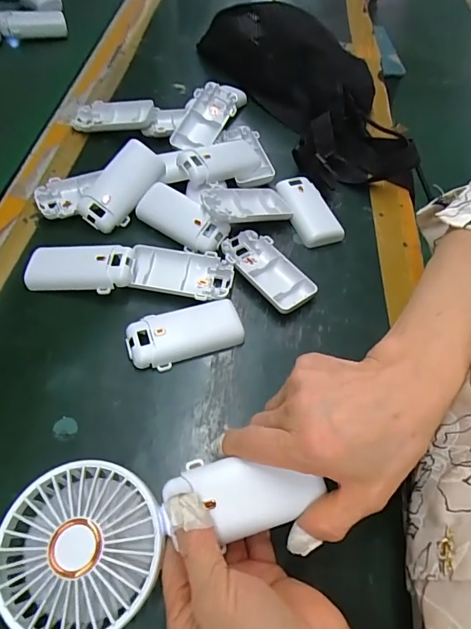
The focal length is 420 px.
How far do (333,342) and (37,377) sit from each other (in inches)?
9.43

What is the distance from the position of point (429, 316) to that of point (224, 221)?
0.674 feet

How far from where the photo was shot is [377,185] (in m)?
0.48

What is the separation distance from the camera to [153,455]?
11.59 inches

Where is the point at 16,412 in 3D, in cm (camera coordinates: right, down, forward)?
(-15.9, 7.1, 30.2)

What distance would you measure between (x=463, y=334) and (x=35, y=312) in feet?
1.05

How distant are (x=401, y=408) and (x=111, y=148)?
0.44 meters

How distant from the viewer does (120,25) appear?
0.66 meters

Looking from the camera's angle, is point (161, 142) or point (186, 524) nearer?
point (186, 524)

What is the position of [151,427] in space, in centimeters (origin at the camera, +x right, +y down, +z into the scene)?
(-6.1, 8.3, 30.5)

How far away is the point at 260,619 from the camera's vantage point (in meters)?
0.18

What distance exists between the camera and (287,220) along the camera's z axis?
0.44 metres

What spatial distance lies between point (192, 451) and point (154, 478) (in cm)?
3.1

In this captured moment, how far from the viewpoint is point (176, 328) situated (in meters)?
0.34

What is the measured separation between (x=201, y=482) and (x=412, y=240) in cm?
33.2

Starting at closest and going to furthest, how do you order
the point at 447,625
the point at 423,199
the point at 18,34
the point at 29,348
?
the point at 447,625 < the point at 29,348 < the point at 423,199 < the point at 18,34

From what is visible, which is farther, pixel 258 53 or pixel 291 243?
pixel 258 53

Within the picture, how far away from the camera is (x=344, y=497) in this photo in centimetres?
22.1

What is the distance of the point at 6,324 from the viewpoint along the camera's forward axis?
13.42 inches

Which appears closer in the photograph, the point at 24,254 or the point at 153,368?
the point at 153,368

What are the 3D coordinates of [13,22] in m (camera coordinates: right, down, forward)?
(-0.343, -0.452, 0.645)

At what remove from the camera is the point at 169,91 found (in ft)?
1.94

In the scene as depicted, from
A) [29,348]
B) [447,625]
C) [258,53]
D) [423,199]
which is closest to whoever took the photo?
[447,625]
